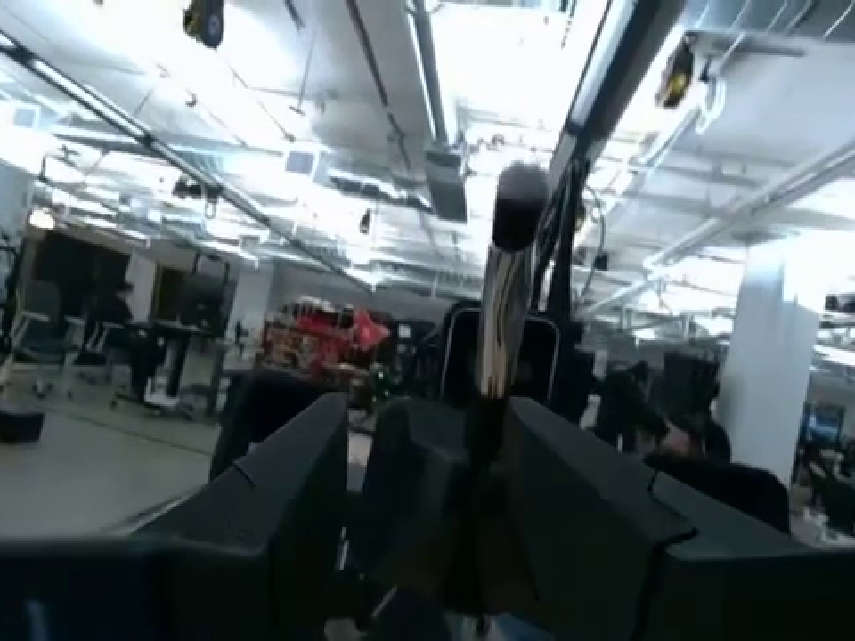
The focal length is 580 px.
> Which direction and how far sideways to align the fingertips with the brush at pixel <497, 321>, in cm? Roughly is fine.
right 1 centimeter
